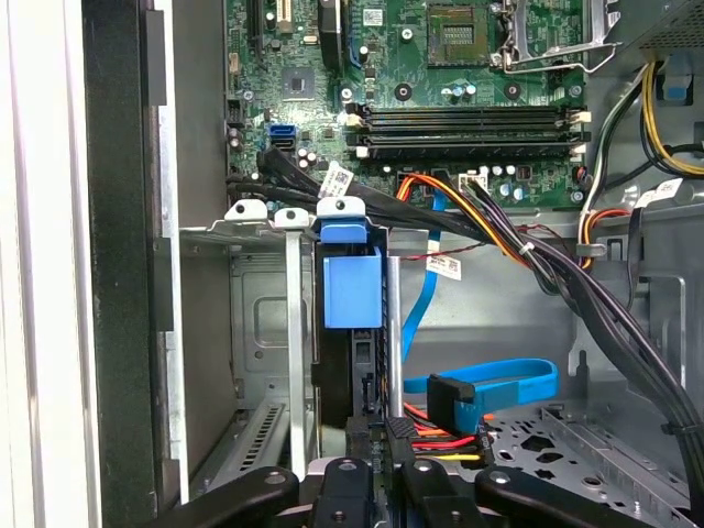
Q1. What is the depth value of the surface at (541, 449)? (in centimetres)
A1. 26.5 centimetres.

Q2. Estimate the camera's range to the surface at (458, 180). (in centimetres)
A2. 27.9 centimetres.

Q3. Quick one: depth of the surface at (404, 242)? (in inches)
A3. 11.9 inches.

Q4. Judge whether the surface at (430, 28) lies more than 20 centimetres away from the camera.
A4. Yes.

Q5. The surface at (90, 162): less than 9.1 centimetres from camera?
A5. No.

